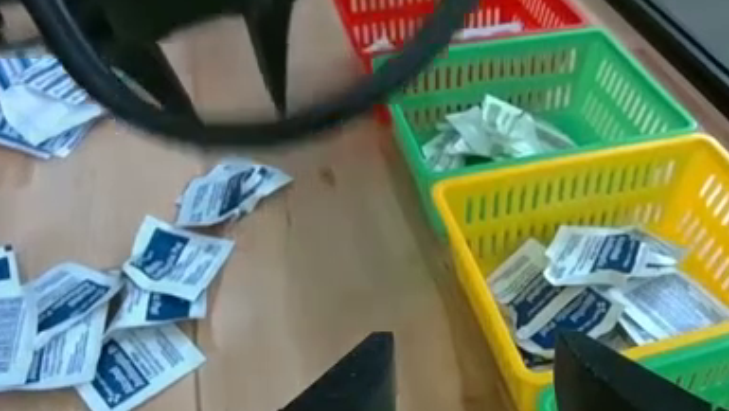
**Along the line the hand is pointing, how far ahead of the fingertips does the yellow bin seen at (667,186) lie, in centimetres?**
23.0 cm or so.

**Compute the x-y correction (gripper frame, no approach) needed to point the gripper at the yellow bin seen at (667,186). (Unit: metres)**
You'd move 0.117 m to the right and 0.023 m down.

